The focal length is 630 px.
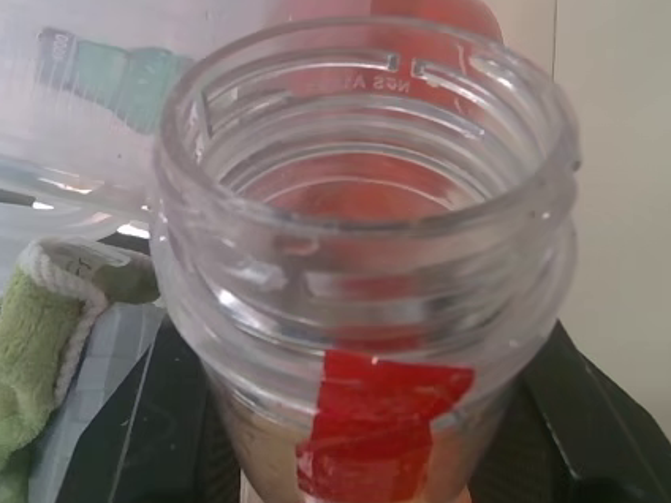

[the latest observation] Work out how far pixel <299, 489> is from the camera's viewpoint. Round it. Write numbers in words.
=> seven centimetres
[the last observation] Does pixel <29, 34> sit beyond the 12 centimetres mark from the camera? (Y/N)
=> Y
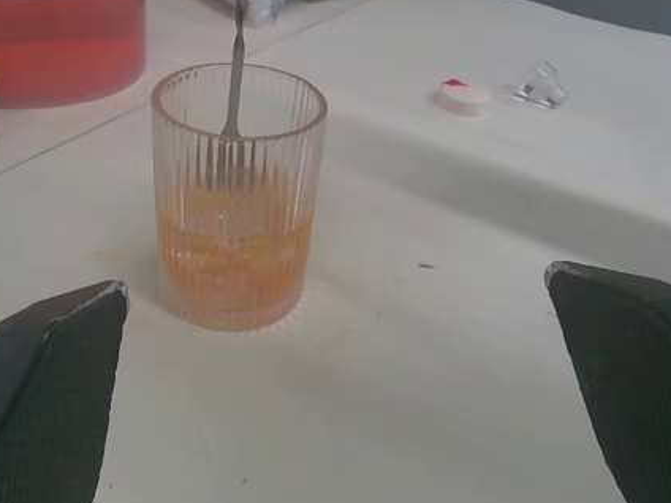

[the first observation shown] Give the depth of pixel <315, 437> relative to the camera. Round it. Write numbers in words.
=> six centimetres
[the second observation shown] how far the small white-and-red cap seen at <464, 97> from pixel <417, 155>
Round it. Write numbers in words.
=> nine centimetres
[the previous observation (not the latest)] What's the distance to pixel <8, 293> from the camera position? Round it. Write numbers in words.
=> twenty-four centimetres
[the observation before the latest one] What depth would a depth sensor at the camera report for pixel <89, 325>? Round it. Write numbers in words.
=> twenty-six centimetres
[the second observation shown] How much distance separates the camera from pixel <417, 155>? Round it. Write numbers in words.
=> forty-one centimetres
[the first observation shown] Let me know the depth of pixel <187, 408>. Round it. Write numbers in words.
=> six centimetres
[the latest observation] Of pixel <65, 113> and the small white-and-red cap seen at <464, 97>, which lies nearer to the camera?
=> pixel <65, 113>
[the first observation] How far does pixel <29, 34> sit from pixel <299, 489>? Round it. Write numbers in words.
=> nineteen centimetres
